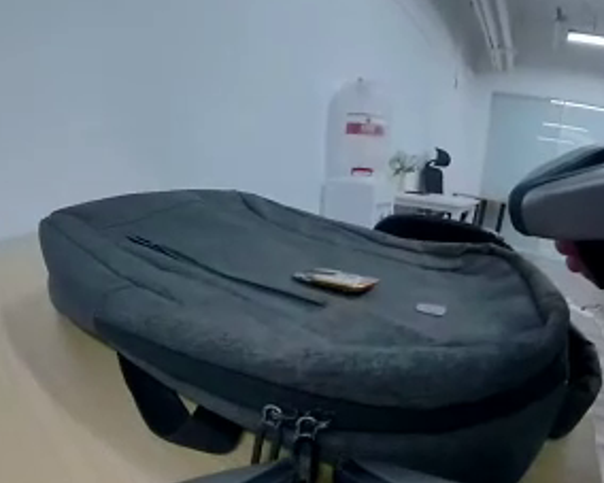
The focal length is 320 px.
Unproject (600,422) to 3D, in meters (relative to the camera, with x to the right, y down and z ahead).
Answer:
(1.374, 0.747, 0.978)

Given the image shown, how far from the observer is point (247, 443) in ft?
0.41

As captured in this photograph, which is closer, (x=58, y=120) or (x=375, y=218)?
(x=58, y=120)

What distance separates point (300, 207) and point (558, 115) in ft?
13.31

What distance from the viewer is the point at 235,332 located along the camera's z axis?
0.14 meters

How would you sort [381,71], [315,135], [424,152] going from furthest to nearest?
[424,152] > [381,71] > [315,135]

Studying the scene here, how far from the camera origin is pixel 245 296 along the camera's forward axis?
190mm

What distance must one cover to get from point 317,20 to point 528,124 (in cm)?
369.5

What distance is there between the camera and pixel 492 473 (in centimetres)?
10.2

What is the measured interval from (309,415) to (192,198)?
1.050 feet

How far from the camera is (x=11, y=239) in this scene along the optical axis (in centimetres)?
59.0

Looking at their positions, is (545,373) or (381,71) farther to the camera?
(381,71)

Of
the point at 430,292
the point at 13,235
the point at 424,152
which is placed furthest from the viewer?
the point at 424,152

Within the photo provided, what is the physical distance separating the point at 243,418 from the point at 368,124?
1491 mm

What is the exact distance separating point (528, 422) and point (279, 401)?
10.1 cm

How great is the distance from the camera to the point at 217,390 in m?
0.12

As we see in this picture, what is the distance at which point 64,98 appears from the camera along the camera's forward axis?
665 mm

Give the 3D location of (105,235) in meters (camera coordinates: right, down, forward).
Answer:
(-0.167, -0.011, 0.254)

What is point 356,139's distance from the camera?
146.6cm

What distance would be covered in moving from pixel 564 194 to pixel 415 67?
259.4cm

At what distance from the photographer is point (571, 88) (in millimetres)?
3274

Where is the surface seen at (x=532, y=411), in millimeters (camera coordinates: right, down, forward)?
(93, 64, 99)

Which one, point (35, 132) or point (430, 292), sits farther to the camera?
point (35, 132)
